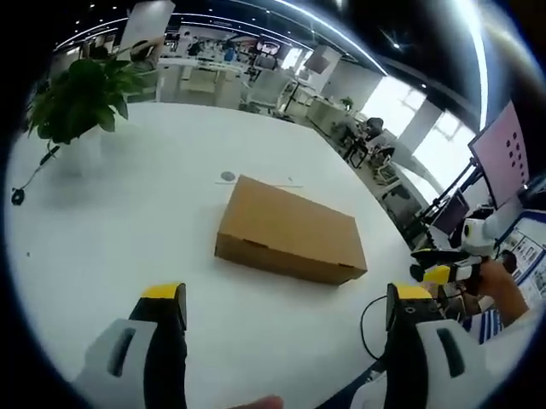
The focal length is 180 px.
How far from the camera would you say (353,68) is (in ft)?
15.190

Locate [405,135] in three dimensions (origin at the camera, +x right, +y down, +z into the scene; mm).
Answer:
(3380, -1988, 3863)

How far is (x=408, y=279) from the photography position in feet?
1.683

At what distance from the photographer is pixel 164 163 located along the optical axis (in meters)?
0.403

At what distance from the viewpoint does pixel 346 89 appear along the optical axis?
5.045 m

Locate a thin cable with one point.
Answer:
(29, 181)

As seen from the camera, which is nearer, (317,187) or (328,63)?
(317,187)

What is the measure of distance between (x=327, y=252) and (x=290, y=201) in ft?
0.416

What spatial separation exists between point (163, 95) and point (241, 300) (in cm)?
306.2

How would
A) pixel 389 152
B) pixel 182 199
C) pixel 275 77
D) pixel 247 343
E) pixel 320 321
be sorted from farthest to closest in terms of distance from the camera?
pixel 389 152
pixel 275 77
pixel 182 199
pixel 320 321
pixel 247 343

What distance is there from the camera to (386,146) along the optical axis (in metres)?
3.685

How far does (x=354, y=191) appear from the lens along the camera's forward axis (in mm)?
754

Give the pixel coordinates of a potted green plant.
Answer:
(81, 98)

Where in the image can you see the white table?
(128, 239)

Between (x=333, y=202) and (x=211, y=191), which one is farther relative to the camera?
(x=333, y=202)

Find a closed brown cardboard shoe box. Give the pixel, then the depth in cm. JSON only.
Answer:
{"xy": [290, 230], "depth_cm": 31.7}

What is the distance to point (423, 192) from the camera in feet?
5.882

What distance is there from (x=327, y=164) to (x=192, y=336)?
0.808 m

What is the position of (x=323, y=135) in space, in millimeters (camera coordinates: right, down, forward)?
(916, -1640, 3824)

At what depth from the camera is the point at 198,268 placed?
0.931ft

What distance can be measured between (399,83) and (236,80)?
4.780m
